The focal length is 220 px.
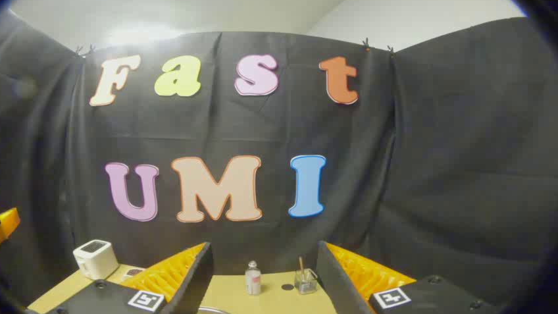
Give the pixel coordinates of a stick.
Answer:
(301,265)

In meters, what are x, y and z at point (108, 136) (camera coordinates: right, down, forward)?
(-0.792, -0.112, 0.755)

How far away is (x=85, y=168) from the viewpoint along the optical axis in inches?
27.84

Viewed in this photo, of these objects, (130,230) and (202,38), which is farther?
(202,38)

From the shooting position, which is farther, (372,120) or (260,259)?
(372,120)

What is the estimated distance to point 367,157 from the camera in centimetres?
96.2

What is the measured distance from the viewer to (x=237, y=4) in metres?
1.64

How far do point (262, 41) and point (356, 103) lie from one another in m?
0.60

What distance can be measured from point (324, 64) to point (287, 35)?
0.28 meters

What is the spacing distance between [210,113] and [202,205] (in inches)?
17.63

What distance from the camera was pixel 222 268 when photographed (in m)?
0.83

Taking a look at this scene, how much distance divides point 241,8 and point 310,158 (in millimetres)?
2066

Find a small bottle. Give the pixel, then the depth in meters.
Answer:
(252, 278), 0.670 meters

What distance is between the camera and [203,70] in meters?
0.88

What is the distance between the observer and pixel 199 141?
848 mm

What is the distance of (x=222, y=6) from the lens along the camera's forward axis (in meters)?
1.63

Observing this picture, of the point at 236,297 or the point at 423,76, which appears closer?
the point at 236,297

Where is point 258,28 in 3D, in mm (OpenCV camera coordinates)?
(-228, -1807, 2180)

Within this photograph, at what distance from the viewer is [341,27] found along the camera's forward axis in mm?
1693
